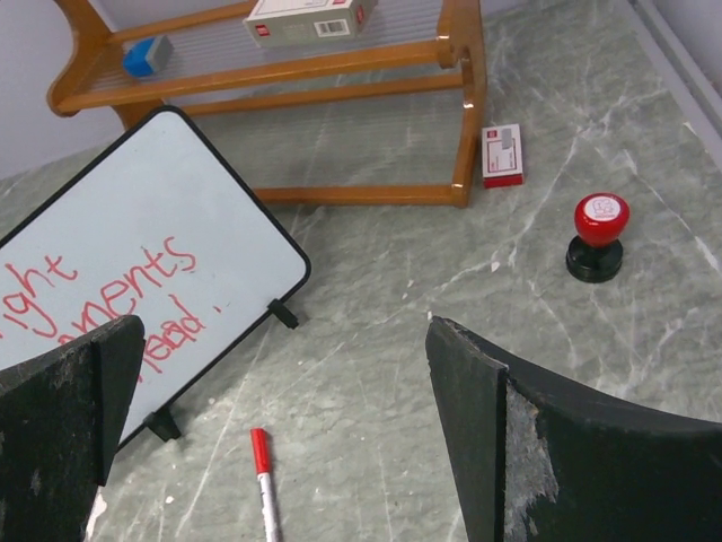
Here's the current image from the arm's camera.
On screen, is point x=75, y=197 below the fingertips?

no

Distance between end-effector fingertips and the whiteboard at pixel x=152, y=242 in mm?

325 millimetres

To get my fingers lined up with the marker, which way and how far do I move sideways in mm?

left by 33 millimetres

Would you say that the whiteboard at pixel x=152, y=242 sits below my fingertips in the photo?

no

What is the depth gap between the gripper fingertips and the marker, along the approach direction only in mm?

83 millimetres

